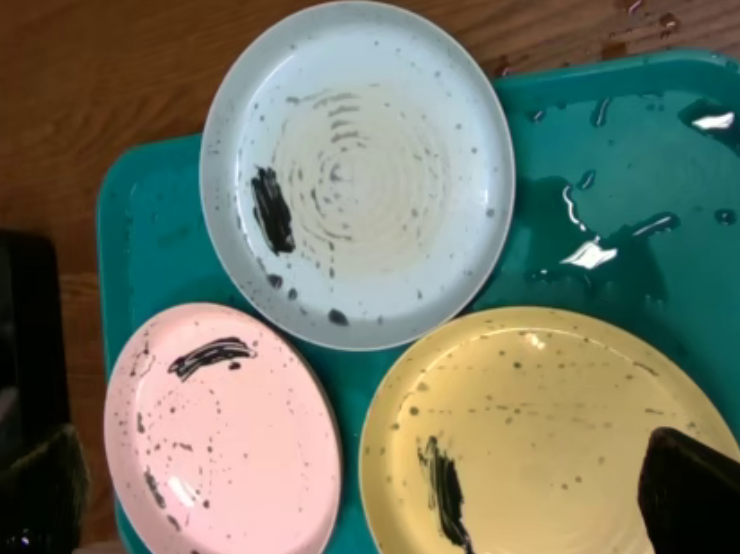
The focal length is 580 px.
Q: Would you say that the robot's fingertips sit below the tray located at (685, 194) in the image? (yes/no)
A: Yes.
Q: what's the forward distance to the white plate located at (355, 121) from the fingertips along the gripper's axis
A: Only counting the approach direction, the white plate located at (355, 121) is forward of the fingertip plane by 25.2 cm.
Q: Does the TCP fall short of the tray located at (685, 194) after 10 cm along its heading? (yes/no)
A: Yes
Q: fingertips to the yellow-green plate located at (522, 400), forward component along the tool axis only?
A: Projected onto the approach axis, the distance from the fingertips to the yellow-green plate located at (522, 400) comes to 16.9 cm.
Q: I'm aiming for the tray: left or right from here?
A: In this image, the tray sits on the gripper's right.
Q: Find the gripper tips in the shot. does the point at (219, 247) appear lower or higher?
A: The point at (219, 247) is higher in the shot.
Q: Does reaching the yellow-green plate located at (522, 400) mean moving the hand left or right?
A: Horizontally, the yellow-green plate located at (522, 400) is offset from the gripper to the right.
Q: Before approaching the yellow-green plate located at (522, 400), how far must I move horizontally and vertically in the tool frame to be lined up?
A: In the gripper frame, pointing the fingers straight at the yellow-green plate located at (522, 400) calls for a shift of 8.3 cm to the right and 12.7 cm down.
